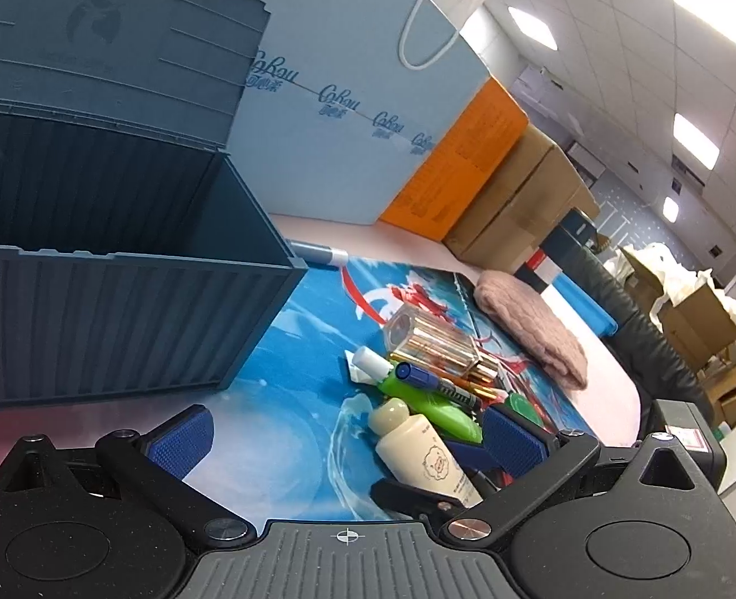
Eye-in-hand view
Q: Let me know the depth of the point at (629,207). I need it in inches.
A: About 206.8 inches.
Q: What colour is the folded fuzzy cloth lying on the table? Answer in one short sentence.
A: The fuzzy cloth is pink.
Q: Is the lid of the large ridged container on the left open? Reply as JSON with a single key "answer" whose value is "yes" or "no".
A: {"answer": "yes"}
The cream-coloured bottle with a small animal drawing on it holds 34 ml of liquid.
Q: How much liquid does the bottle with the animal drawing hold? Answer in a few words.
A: 34 ml
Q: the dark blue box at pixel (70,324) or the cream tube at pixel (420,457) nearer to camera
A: Closer: the dark blue box
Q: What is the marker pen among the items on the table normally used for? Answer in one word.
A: Writing
